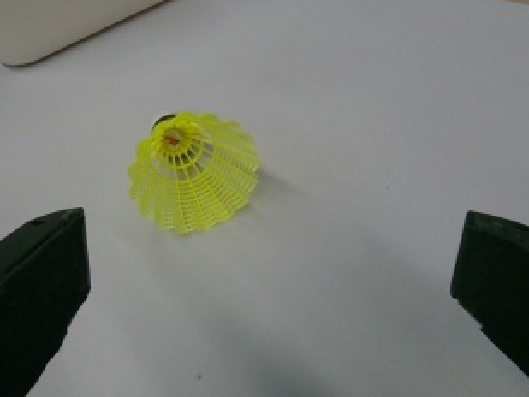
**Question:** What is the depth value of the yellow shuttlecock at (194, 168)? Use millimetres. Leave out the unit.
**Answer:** 218

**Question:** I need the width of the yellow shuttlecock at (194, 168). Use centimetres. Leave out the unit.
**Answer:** 6.4

